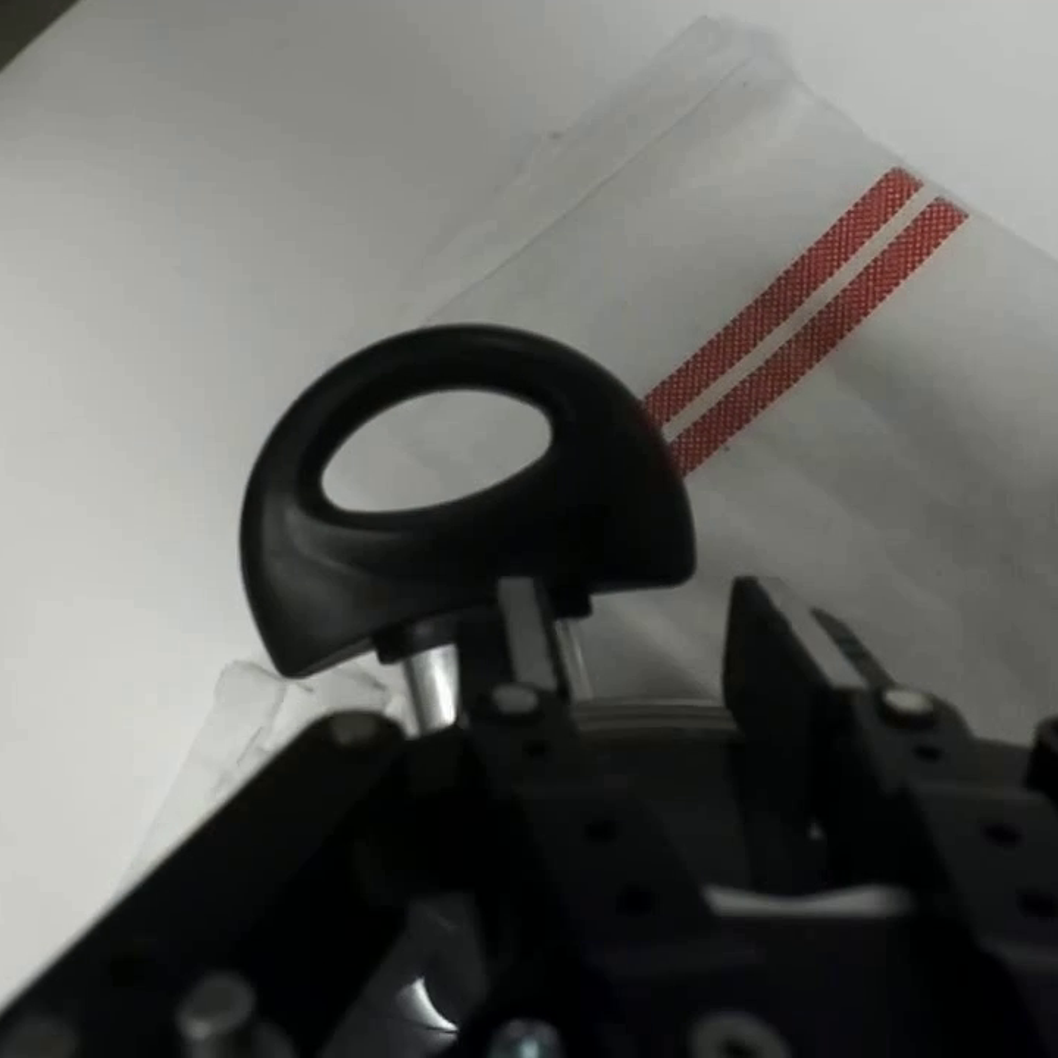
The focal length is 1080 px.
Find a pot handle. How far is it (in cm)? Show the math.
Position in the image: (469, 567)
Edge pixels: (240, 528), (663, 438)
Apparent span = sqrt((663 - 240)^2 + (528 - 438)^2) = 432 px
True span: about 7.9 cm
Depth = focal length * true span / apparent span = 1080 * 7.9 / 432 = 19.8 cm
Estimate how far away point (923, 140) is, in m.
0.307
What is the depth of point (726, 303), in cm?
30.3
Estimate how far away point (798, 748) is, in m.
0.140
